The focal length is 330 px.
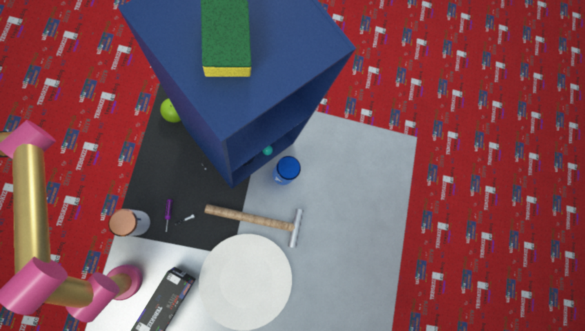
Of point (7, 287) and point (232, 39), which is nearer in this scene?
point (232, 39)

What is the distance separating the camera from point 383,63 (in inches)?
81.88

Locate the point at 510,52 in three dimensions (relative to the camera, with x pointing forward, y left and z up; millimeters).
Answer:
(2249, -1487, 770)

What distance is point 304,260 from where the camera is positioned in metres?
0.96

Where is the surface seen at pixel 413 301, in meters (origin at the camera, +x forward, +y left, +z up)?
(1.841, -0.677, -0.762)

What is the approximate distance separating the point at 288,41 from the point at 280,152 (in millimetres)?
559

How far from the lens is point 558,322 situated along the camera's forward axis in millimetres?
1955

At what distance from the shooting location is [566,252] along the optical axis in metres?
2.04

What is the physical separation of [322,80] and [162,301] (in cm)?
64.2

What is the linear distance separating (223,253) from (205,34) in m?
0.66

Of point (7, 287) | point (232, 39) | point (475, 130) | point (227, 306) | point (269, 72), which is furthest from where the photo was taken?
point (475, 130)

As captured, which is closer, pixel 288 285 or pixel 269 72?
pixel 269 72

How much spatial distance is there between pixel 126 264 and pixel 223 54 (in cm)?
71.7

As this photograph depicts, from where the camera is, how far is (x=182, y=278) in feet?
2.71

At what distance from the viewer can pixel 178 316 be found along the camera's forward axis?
0.88 m

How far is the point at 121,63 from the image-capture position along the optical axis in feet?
5.98

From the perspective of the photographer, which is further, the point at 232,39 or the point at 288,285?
the point at 288,285

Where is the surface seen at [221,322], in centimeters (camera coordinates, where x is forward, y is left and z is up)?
(87.9, 19.1, -41.9)

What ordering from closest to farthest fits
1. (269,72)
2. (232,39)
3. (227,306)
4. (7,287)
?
(232,39) < (269,72) < (7,287) < (227,306)

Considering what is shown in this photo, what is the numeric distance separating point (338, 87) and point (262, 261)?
135.1cm

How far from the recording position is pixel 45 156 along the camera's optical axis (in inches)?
66.08

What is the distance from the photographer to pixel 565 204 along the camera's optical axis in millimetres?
2105

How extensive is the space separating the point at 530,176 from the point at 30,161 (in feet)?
8.21
